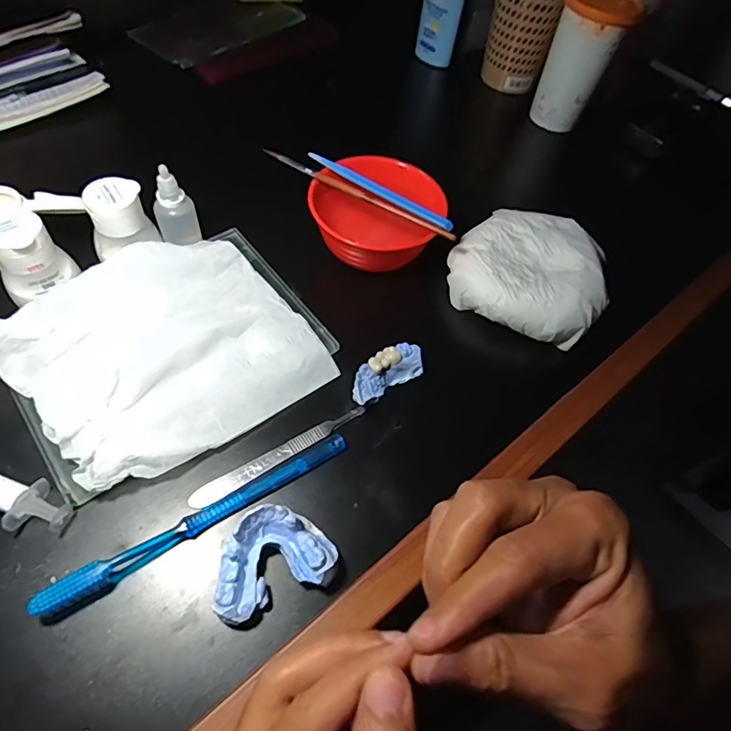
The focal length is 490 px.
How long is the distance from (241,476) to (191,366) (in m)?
0.083

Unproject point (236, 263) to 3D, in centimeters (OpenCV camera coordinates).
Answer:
(-10.0, -7.9, 37.7)

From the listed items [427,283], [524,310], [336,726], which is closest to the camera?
[336,726]

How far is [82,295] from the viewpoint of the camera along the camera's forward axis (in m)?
0.344

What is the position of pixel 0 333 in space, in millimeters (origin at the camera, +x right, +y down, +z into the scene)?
(-236, -21, 313)

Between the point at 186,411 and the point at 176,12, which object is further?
the point at 176,12

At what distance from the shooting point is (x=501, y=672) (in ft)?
0.562

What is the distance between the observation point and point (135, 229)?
365 millimetres

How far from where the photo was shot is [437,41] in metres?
0.591

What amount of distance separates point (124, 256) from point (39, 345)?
8.8 centimetres

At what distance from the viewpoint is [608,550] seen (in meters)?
0.189

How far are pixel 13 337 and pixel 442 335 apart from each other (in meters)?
0.316

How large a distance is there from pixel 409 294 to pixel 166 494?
25.2 cm

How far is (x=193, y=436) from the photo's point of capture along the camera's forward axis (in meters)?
0.312

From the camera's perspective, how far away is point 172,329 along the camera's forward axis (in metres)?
0.346

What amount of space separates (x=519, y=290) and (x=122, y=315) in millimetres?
293

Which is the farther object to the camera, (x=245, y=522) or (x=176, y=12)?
(x=176, y=12)

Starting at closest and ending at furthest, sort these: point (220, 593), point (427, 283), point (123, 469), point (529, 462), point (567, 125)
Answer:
1. point (220, 593)
2. point (123, 469)
3. point (529, 462)
4. point (427, 283)
5. point (567, 125)

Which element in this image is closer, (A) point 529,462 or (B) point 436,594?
(B) point 436,594

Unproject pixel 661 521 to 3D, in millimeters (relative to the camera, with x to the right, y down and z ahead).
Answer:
(672, 354, 1130)

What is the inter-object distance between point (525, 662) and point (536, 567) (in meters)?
0.032

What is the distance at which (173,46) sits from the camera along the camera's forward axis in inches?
21.51

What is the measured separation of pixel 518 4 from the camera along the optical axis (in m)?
0.520
